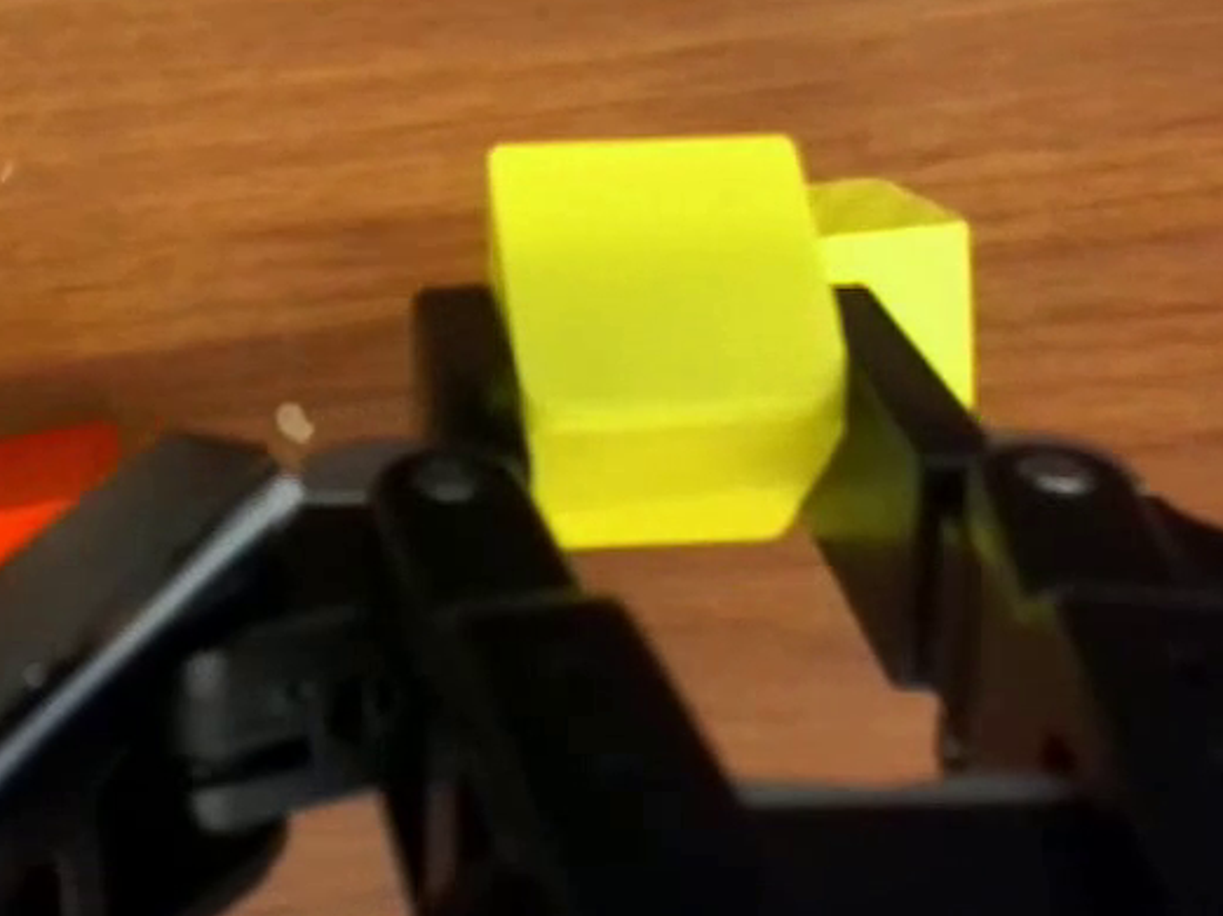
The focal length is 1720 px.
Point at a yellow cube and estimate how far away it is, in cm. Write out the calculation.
Position in the image: (656, 236)
Edge pixels: (660, 142), (675, 543)
Apparent size = √((675 - 660)² + (543 - 142)²) = 401 px
Real size ≈ 3.9 cm
Depth = focal length · real size / apparent size = 1720 · 3.9 / 401 = 16.7 cm
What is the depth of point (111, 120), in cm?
21.7
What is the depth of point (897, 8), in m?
0.21
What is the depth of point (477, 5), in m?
0.21
